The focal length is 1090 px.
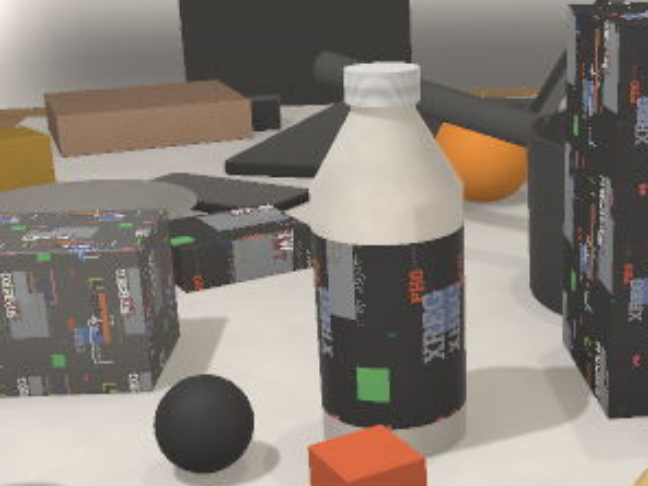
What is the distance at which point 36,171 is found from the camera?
0.878 metres

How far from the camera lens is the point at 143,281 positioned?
0.520 meters

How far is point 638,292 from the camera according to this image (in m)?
0.453

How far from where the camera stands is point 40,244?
1.722ft

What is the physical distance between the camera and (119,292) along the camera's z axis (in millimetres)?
516

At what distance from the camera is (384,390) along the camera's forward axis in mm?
438
